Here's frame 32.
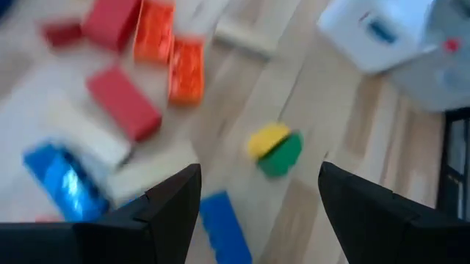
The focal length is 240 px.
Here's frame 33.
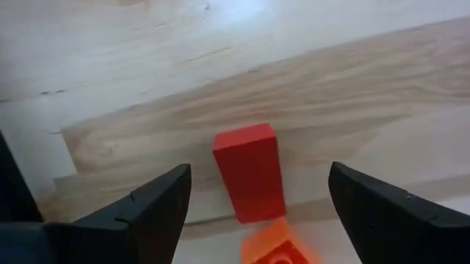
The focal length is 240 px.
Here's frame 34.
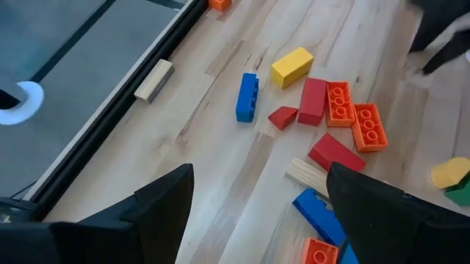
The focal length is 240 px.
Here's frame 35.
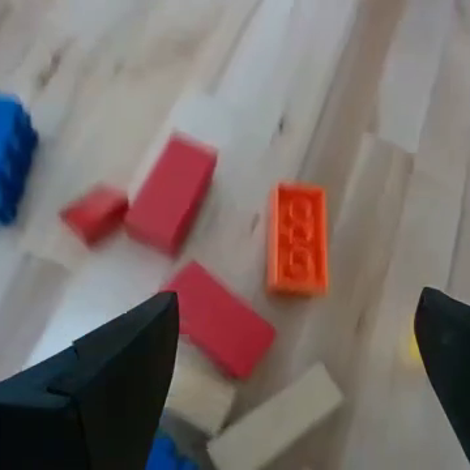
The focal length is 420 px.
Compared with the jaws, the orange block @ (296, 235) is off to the right.
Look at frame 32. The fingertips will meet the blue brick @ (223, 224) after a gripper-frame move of 2.2 cm left, 8.4 cm down and 6.5 cm forward.
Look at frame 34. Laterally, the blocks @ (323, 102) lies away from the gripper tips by 10.7 cm right.
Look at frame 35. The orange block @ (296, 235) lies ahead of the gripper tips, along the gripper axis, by 14.6 cm.
